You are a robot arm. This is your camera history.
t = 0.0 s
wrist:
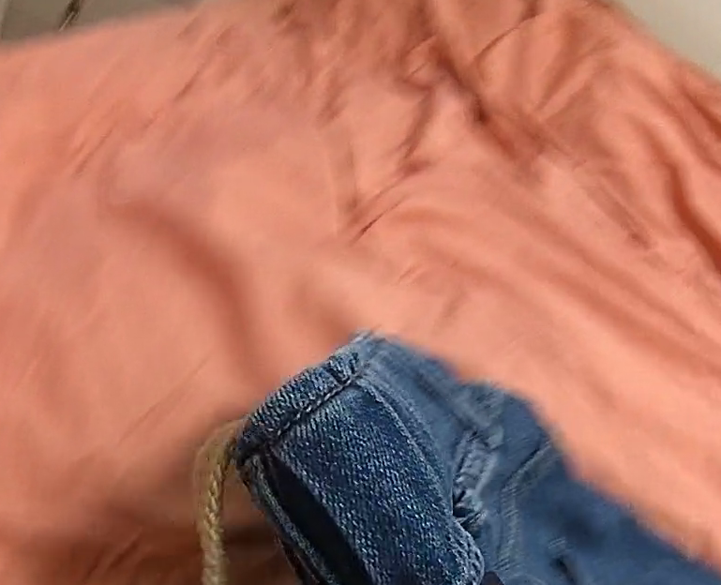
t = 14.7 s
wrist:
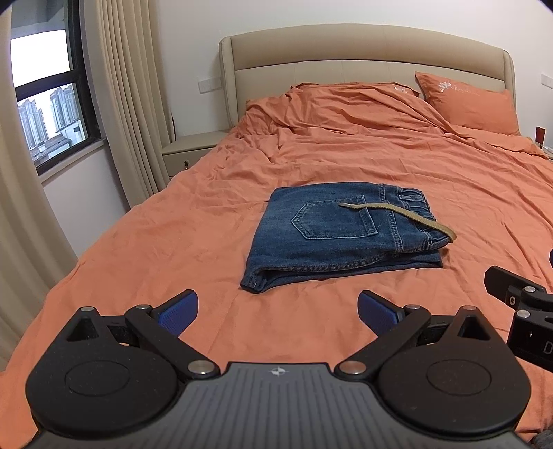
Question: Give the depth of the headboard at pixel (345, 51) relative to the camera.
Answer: It's roughly 46.5 in from the lens.

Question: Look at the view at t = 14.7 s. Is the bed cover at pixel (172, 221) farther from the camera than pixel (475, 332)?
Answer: yes

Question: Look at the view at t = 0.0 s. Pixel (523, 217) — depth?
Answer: 23.2 in.

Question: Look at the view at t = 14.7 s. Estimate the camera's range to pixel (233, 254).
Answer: Approximately 15.7 in.

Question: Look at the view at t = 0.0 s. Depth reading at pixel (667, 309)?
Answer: Depth: 23.5 in.

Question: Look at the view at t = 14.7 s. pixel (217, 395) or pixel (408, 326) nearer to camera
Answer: Pixel (217, 395) is closer.

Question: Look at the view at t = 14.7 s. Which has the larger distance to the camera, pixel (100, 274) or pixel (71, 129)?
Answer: The more distant is pixel (71, 129).

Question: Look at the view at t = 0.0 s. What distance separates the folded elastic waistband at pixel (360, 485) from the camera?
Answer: About 5.0 in.

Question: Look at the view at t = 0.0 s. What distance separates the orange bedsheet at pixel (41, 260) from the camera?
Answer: 11.2 in, roughly.

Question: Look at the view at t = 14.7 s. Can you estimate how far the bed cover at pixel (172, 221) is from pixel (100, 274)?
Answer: About 7.1 in, straight-line.

